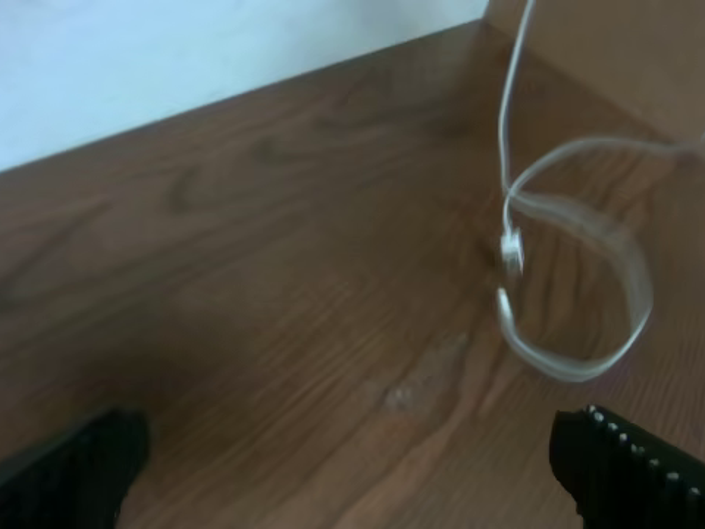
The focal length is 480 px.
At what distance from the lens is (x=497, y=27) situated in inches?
27.44

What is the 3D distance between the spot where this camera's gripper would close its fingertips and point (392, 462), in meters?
0.201

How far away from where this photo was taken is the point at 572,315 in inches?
14.97

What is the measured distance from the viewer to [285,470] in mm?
261

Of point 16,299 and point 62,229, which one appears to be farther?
point 62,229

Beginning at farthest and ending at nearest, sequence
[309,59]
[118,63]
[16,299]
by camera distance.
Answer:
[309,59] > [118,63] > [16,299]

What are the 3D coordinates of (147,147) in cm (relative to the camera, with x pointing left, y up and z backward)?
(16.8, 9.6, -39.0)

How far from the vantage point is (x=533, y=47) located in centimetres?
67.3

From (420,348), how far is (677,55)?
0.515 metres

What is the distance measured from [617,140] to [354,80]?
1.070 ft

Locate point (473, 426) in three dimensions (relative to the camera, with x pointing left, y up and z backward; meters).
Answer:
(-0.077, -0.103, -0.302)

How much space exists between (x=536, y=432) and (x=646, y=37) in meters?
0.525

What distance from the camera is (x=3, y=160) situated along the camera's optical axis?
13.40 inches

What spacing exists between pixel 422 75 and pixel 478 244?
0.856 ft

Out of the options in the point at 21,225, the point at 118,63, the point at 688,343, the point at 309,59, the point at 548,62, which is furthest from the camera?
the point at 548,62

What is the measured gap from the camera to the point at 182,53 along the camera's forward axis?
387 mm

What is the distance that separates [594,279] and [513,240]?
3.02 inches

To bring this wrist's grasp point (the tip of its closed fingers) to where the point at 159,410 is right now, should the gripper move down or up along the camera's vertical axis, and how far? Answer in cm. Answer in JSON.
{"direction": "down", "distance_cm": 4.8}

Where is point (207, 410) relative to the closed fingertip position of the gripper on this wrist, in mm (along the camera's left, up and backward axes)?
(82, -50, -177)

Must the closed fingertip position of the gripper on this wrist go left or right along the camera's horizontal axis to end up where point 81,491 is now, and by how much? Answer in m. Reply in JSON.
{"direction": "left", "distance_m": 0.047}

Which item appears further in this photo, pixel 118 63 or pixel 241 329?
pixel 118 63

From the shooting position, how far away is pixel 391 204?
1.356 feet

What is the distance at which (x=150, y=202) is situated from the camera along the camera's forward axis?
0.356 m

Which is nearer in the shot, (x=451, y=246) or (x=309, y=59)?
(x=451, y=246)

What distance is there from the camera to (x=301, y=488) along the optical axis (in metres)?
0.258

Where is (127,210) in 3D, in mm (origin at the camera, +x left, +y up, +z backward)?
(164, 39, -346)

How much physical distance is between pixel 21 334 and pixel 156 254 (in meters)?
0.092
